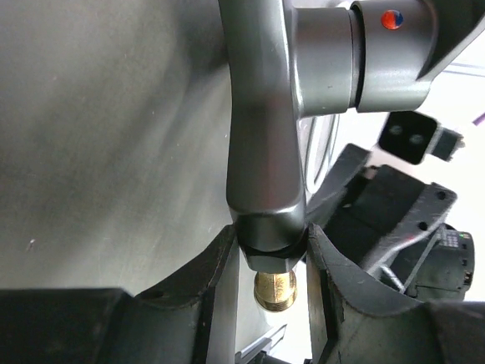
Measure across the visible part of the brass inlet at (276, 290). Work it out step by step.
True span ≈ 2.1 cm
Opposite edges: (254, 292), (296, 290)
Span in pixels = √((296 - 254)² + (292 - 290)²) = 42 px
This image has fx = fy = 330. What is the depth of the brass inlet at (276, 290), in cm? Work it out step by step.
Distance from the camera = focal length · true span / span in pixels = 330 · 2.1 / 42 = 16.5 cm
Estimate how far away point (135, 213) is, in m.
0.155
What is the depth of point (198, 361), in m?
0.068
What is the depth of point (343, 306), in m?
0.067
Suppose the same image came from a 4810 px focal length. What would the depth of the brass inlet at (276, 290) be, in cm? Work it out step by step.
Distance from the camera = focal length · true span / span in pixels = 4810 · 2.1 / 42 = 240.5 cm
